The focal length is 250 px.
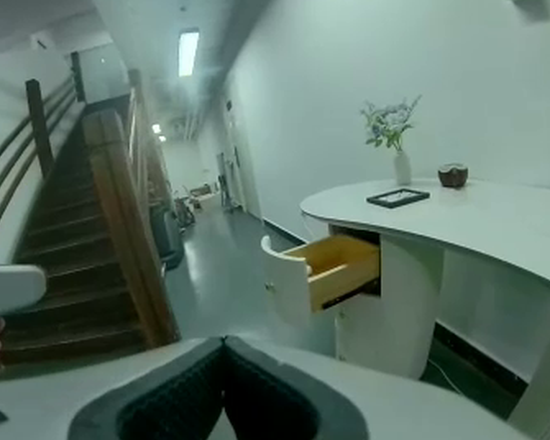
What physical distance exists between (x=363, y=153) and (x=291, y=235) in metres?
1.34

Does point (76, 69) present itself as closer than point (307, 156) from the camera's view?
No

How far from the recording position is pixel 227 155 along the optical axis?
13.888 ft

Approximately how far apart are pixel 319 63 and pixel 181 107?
358.9 cm

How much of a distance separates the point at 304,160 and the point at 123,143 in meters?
1.33

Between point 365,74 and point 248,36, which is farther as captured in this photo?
point 248,36

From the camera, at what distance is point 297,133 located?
1905mm

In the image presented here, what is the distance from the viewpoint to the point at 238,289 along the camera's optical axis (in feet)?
5.87

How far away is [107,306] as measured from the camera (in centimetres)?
133.1

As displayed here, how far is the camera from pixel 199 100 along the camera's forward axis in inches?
165.97

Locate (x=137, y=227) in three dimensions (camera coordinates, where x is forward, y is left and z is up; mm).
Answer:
(983, 604, -34)

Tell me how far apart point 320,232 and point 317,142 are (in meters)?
0.68

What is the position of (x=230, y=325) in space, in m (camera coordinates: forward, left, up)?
(1.399, 0.249, -0.635)

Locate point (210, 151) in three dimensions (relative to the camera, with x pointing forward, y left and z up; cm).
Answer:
(446.3, 117.8, 129.5)

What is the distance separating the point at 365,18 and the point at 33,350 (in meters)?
2.60

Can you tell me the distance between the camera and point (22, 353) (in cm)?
95.6

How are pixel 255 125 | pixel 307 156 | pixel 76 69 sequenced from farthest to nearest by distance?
pixel 76 69
pixel 255 125
pixel 307 156

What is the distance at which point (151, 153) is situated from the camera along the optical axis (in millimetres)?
2646

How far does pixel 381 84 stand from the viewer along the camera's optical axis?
3.453 feet

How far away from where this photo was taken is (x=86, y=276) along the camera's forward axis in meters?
1.43

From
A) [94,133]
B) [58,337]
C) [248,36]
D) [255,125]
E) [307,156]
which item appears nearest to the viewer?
[94,133]

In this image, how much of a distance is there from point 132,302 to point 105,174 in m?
0.91

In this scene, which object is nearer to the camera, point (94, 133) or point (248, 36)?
point (94, 133)
